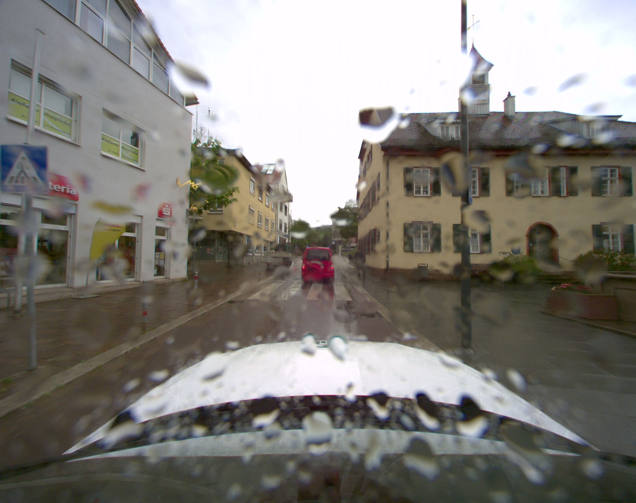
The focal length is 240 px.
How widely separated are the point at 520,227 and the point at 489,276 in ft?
10.2

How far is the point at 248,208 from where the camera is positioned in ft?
83.7

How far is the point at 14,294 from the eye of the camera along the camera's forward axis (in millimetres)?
6282

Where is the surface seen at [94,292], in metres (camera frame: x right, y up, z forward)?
(-7.68, -1.42, 8.03)

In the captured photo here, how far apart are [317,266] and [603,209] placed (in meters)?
15.5

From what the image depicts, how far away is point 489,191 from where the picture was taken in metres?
12.9

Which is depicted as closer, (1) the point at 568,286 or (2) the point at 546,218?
(1) the point at 568,286

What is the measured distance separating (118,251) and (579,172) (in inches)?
882

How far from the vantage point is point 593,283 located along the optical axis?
211 inches

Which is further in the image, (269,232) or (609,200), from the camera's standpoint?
(269,232)

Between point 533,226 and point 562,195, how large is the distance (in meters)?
2.22

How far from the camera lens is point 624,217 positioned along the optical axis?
1264 centimetres

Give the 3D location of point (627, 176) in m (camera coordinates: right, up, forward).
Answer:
(16.12, 3.81, 12.57)

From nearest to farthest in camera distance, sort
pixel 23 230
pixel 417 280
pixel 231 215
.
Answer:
pixel 23 230 < pixel 417 280 < pixel 231 215

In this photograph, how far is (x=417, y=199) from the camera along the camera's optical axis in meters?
13.1

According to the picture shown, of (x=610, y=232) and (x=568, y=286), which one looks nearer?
(x=568, y=286)

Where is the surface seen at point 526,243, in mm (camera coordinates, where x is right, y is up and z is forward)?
(10916, 349, 12747)

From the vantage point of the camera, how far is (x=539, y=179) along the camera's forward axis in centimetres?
1295

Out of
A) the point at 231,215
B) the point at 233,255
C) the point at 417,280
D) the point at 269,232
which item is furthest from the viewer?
the point at 269,232

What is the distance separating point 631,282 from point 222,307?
30.4 feet

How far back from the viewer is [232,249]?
24.7 metres

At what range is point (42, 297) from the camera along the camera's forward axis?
6837 millimetres

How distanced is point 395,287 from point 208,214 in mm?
17587
